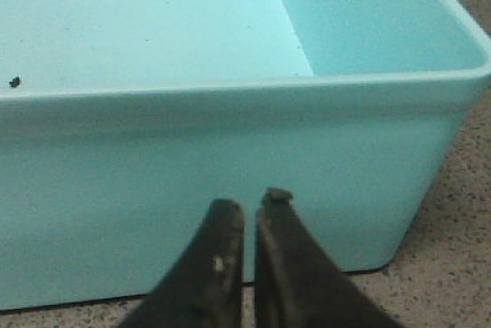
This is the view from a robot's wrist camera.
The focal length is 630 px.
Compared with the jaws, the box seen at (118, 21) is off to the left.
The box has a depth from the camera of 369 mm.
